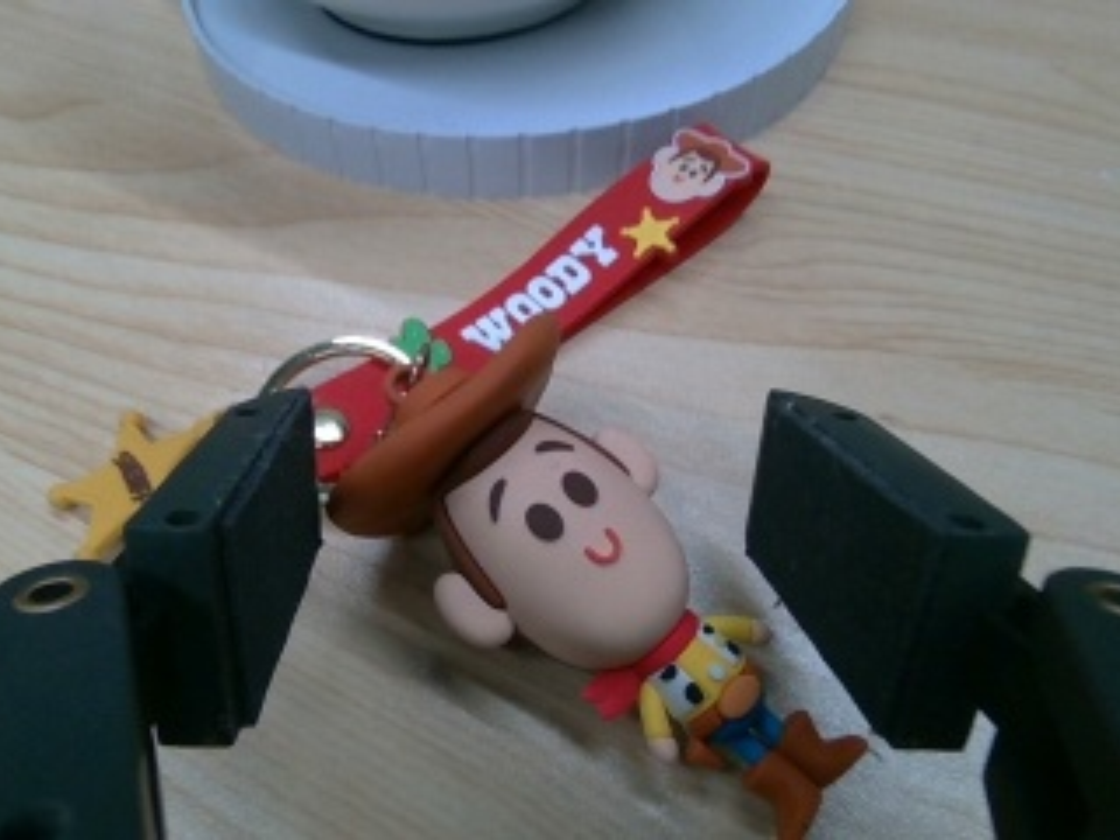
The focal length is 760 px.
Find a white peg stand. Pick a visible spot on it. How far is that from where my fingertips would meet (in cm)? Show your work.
Where the fingertips would meet: pixel (534, 464), depth ≈ 11.2 cm
White peg stand: pixel (530, 113), depth ≈ 15.2 cm
Ahead = object depth - fingertip depth = 15.2 - 11.2 = 4.0 cm
Right of the fingertips ≈ 0.2 cm
Down from the fingertips ≈ -6.8 cm
Total distance = √(ahead² + right² + down²) = √(4.0² + 0.2² + (-6.8)²) = 7.9 cm
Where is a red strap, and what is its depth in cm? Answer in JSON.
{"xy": [652, 218], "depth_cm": 13.8}
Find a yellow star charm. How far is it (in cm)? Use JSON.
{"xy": [113, 491], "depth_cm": 12.3}
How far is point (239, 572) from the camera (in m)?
0.067
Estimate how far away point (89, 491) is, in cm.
12.3
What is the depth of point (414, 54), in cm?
16.7
